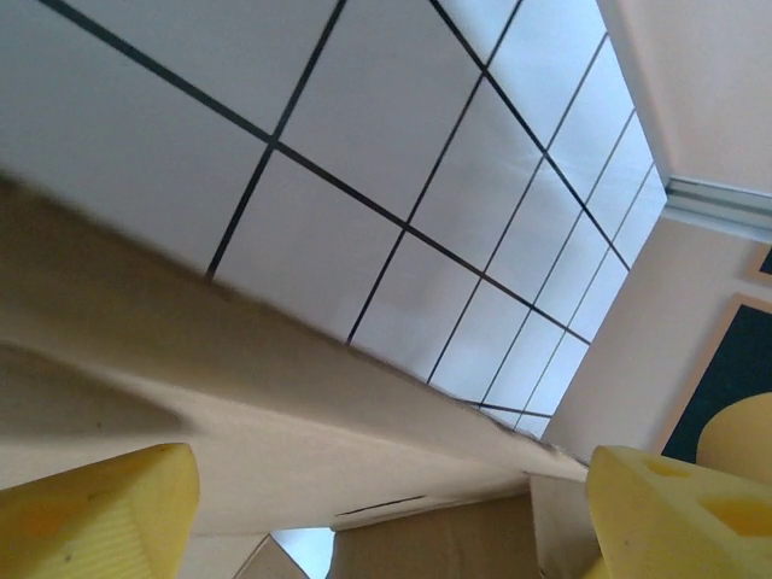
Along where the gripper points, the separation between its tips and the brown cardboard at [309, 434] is twenty-two millimetres.
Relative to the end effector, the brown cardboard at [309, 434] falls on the left.
